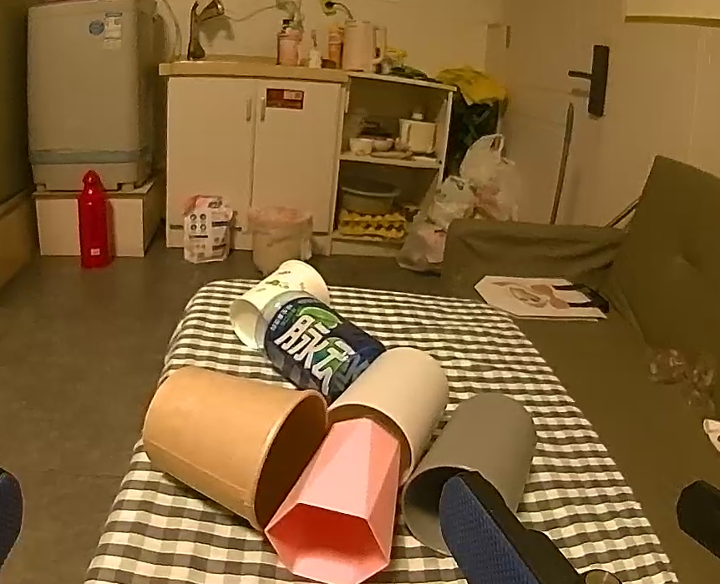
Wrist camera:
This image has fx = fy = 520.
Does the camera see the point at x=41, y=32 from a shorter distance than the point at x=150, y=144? yes
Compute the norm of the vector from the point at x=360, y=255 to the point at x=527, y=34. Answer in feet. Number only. 4.3
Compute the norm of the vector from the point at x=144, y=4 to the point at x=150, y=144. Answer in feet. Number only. 2.0
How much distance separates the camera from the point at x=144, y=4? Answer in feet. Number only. 5.7
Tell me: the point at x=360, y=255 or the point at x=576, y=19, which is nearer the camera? point at x=576, y=19
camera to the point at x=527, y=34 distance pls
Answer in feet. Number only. 6.8
